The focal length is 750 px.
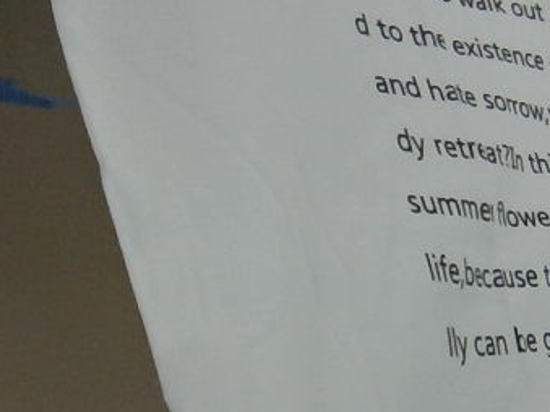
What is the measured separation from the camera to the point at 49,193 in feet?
1.07

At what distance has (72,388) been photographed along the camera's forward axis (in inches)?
12.97

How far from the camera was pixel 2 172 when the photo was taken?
12.70 inches

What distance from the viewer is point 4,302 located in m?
0.33

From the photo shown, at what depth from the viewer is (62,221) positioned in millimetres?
329

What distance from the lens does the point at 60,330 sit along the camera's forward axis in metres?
0.33

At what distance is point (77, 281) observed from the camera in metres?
0.33

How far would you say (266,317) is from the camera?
0.614 feet
